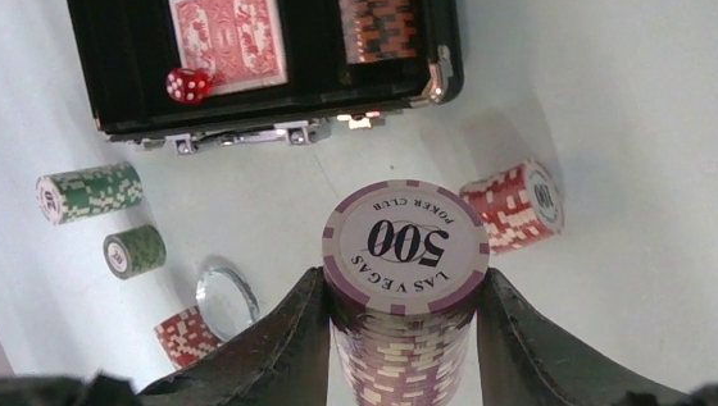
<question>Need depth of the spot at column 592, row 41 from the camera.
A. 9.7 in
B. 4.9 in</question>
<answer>A. 9.7 in</answer>
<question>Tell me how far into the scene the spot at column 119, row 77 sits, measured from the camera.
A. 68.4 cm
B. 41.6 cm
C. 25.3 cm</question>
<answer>B. 41.6 cm</answer>
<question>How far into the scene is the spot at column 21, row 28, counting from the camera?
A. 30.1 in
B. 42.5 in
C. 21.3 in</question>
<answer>C. 21.3 in</answer>
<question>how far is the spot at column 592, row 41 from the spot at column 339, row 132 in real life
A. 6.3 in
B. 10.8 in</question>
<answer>A. 6.3 in</answer>
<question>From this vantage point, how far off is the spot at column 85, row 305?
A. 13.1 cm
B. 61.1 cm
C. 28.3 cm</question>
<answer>B. 61.1 cm</answer>
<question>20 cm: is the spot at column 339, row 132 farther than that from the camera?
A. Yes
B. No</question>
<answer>A. Yes</answer>
